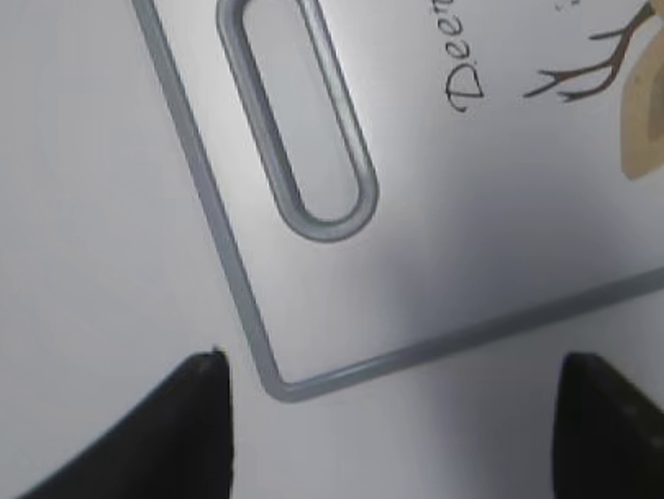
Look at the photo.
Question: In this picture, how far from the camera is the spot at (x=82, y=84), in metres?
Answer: Roughly 0.320 m from the viewpoint.

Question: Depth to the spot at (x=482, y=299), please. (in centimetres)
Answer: The depth is 31.3 cm.

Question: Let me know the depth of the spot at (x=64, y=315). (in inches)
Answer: Estimated at 13.1 in.

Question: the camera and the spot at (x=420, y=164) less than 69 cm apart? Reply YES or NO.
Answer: YES.

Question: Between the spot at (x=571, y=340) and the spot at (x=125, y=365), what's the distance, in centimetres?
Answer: roughly 17.8 cm

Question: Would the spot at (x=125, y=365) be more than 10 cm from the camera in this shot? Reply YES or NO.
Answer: YES.

